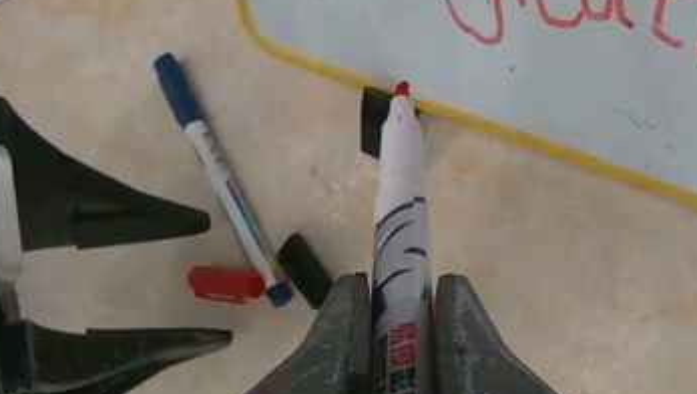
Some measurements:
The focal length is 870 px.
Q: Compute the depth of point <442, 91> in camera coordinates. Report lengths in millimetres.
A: I'd estimate 342 millimetres.
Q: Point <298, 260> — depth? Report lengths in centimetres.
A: Depth: 38.4 centimetres.
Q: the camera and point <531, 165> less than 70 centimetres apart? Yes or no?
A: Yes
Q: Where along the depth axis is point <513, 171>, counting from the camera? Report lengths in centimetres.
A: Roughly 35.7 centimetres.
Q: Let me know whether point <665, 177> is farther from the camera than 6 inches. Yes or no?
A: Yes
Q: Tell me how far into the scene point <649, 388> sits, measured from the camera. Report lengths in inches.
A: Maybe 12.5 inches.
